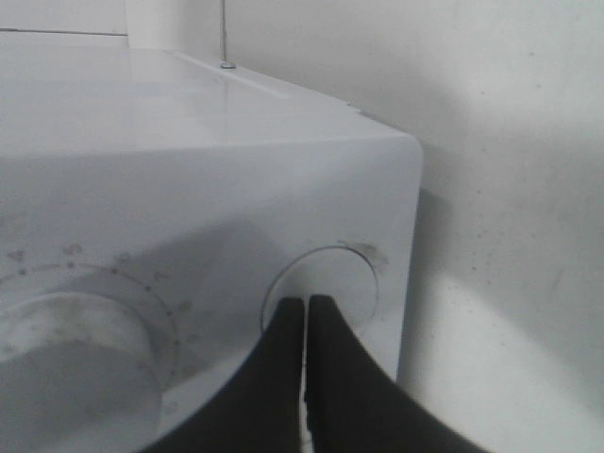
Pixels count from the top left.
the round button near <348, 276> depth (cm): 13
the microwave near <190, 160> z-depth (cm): 10
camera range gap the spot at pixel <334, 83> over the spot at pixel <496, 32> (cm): 8
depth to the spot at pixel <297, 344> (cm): 9
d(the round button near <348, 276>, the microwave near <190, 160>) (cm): 5
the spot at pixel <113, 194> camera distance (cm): 10
